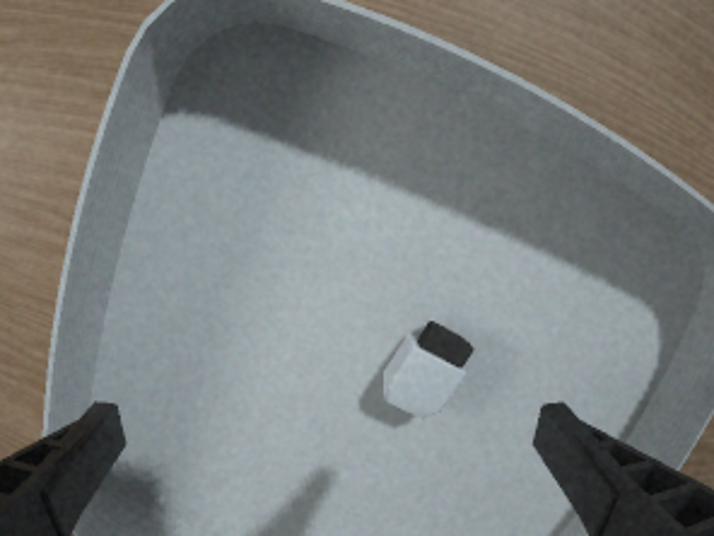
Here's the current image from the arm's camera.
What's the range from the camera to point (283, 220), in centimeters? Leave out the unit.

15.7

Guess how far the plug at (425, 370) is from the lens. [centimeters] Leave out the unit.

15.6

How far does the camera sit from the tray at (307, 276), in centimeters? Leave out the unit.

16.2

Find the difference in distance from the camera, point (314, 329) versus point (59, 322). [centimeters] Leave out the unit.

4.5

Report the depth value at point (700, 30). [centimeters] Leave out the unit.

14.9

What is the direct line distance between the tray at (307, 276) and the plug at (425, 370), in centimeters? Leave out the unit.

5.5

